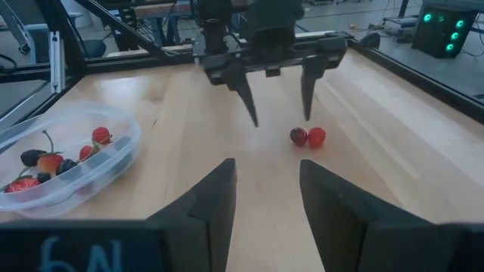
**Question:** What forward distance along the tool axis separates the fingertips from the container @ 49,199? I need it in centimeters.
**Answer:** approximately 10.5 cm

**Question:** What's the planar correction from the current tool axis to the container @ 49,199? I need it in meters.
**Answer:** left 0.199 m, then down 0.085 m

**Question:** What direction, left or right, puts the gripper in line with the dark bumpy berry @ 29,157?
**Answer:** left

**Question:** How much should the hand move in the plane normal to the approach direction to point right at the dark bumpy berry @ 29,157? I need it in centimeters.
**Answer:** left 29.3 cm, then down 8.3 cm

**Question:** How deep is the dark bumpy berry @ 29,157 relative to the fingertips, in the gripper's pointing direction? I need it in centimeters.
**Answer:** approximately 19.5 cm

